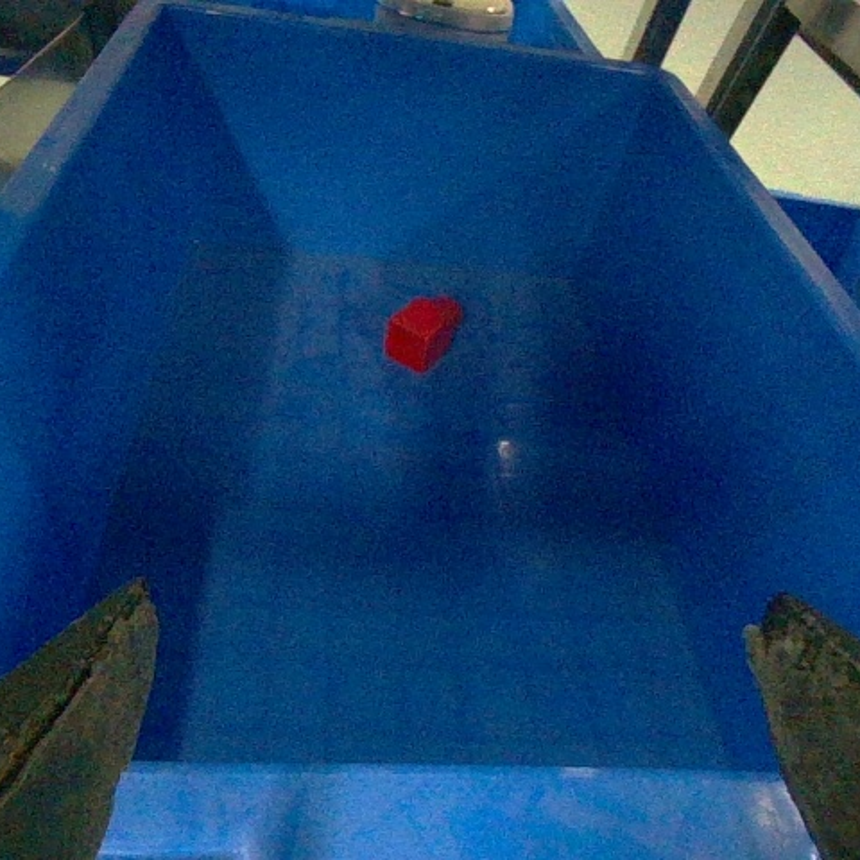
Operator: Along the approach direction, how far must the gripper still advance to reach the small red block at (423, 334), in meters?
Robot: 0.376 meters
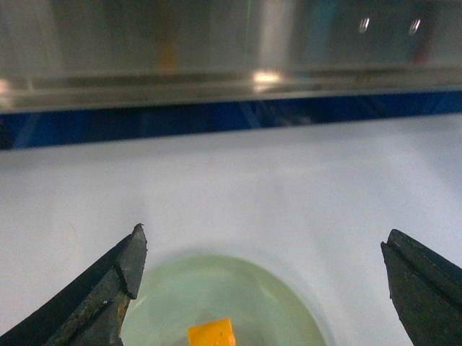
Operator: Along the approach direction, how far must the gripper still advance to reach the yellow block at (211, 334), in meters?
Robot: 0.035 meters
